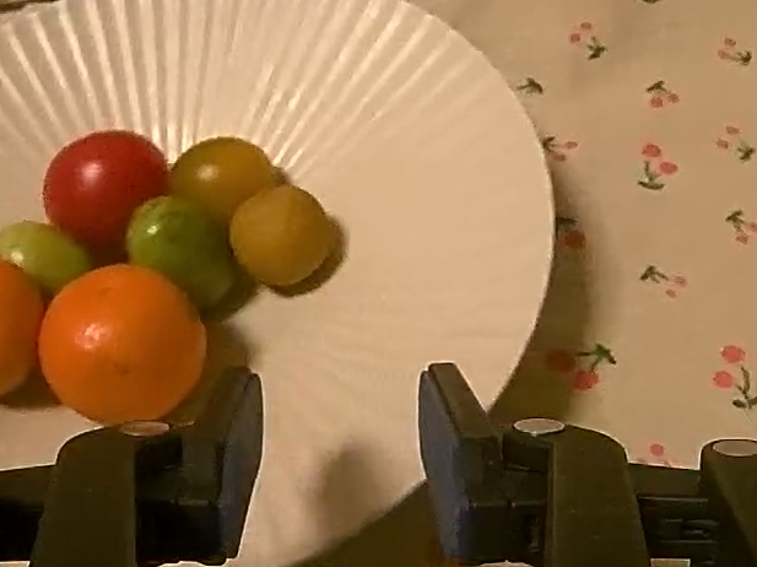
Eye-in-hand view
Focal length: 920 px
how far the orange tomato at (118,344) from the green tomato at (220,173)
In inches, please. 2.6
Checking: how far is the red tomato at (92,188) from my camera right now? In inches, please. 10.0
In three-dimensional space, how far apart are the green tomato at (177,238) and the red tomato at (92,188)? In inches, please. 1.4
